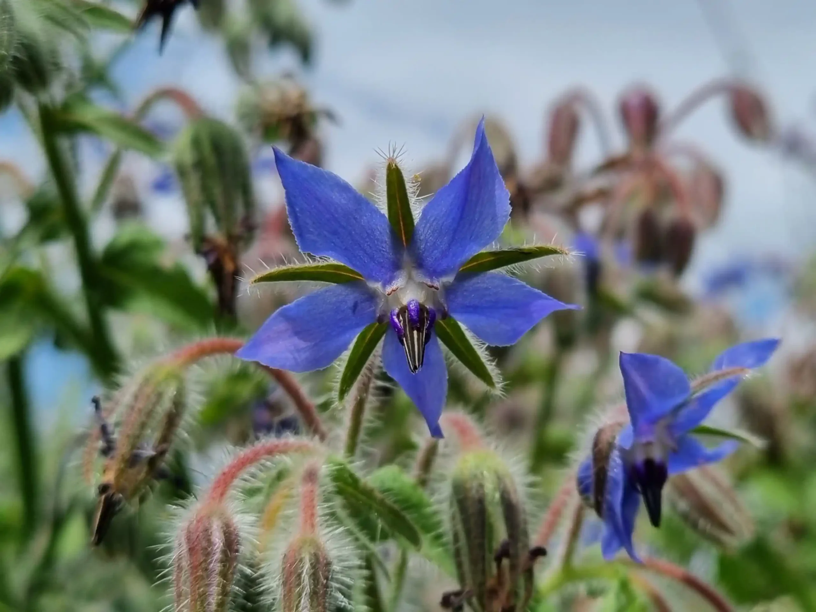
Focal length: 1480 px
Input: From where the camera sits, does the seed pod at <214, 180> lie nearer than the blue petal at <462, 214>? True or false?
Output: False.
Input: Report the depth value at the surface at <489, 520>. (Unit: centimetres) Digits only.
Output: 13.0
Input: what's the real distance the hairy stem at <78, 243> to the blue petal at <462, 214>
(Unit: centimetres) Digits only.
Output: 5.5
Input: Taking 20 cm as the threshold, is the blue star-shaped flower at <398, 277> beyond it from the camera? True or false?
Output: False.
Input: Where along the depth axis is the hairy stem at <78, 243>, counting from the camera (centimetres)? Digits only.
Output: 16.0
Input: How far does the green leaf at <151, 280> lie from the point of view of this shot (centimetres)? Digits only.
Output: 16.3
